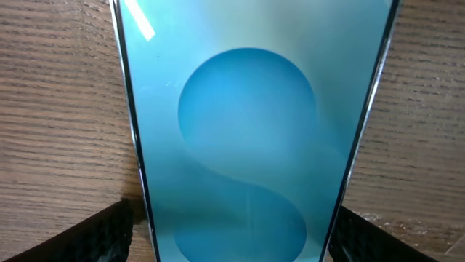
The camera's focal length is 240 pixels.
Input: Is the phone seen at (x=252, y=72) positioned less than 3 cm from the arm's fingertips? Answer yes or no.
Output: No
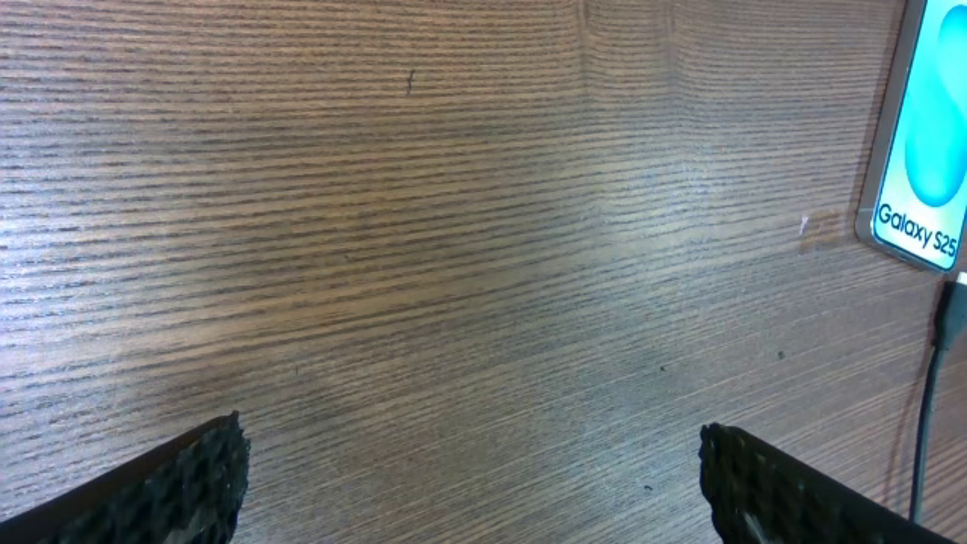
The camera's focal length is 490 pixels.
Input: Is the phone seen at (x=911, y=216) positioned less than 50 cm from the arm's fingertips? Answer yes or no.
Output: Yes
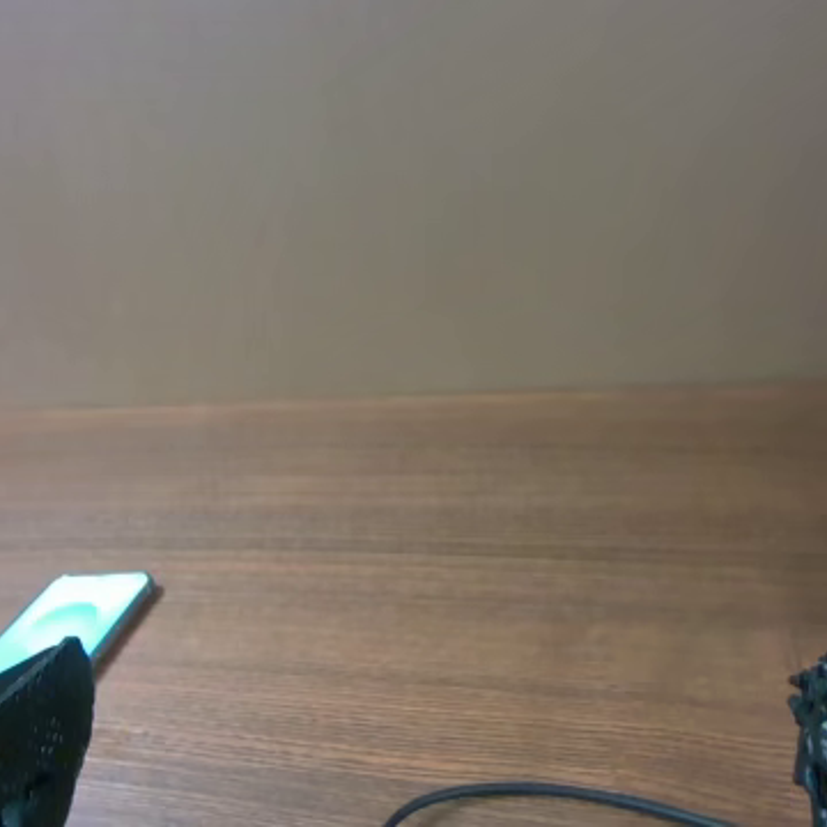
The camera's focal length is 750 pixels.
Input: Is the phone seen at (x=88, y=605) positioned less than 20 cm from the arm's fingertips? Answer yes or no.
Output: No
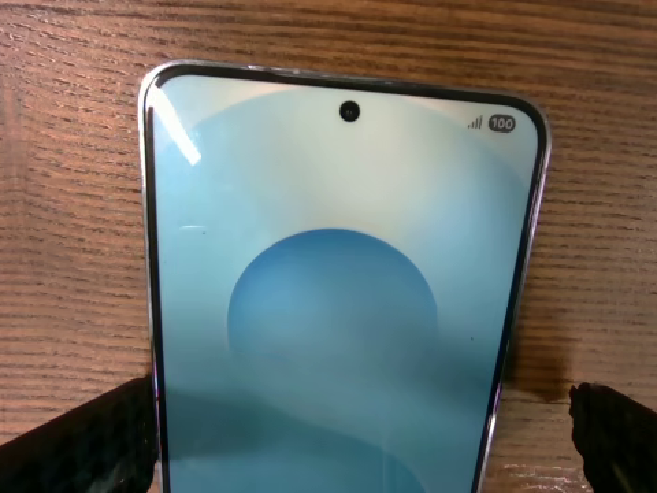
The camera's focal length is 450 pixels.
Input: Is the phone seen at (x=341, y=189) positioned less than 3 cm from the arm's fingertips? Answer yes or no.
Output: No
